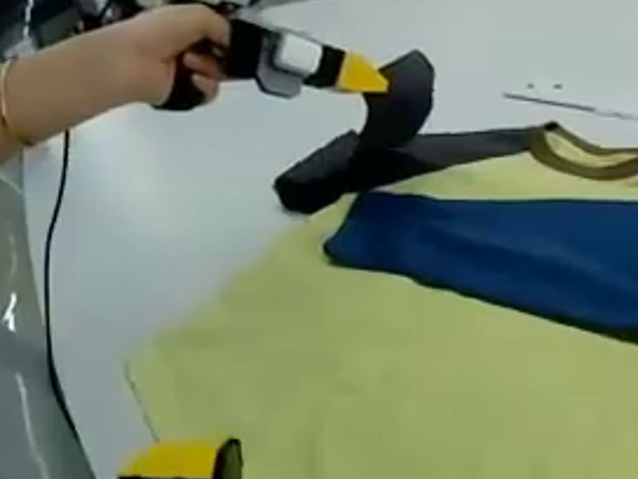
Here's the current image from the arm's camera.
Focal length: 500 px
500mm: is point 425,332 farther than that from the camera?
No.
950mm: is point 341,212 farther than that from the camera?
No.
100mm: is point 519,470 farther than that from the camera?
Yes.
1300mm: is point 317,146 farther than that from the camera?
No.
350mm: is point 484,76 farther than that from the camera?
Yes.
110mm: is point 618,275 farther than that from the camera?
Yes.
